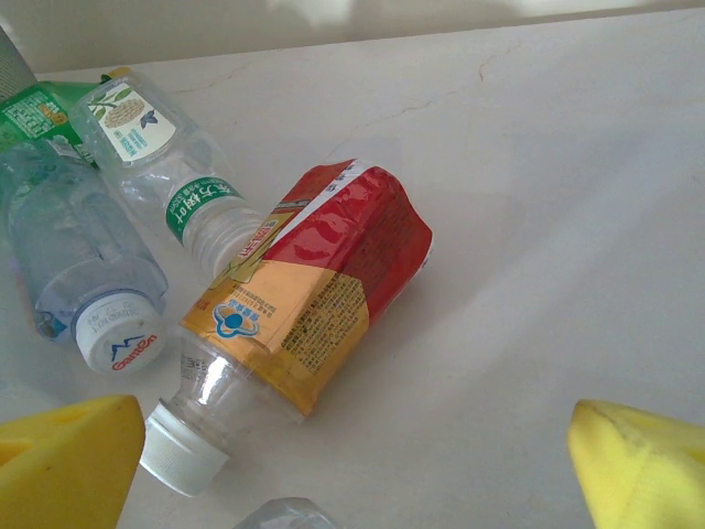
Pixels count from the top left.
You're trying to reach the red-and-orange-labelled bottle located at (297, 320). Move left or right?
left
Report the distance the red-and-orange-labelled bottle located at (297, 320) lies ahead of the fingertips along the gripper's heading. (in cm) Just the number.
5.0
